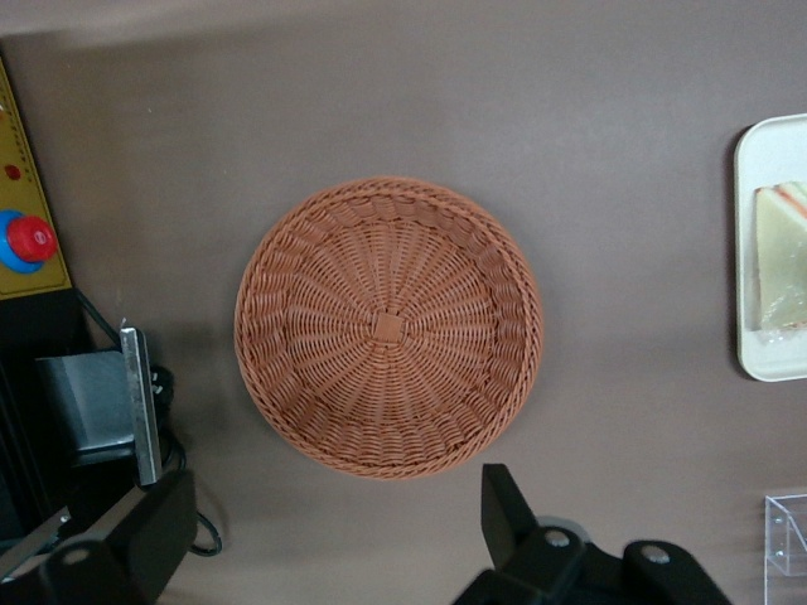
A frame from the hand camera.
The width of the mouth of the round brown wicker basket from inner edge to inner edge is 0.274 m.
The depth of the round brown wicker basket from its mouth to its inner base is 0.048 m.
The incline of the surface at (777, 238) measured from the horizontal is 0°.
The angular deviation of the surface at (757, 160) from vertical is 90°.
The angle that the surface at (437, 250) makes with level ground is 5°.
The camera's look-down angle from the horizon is 81°.
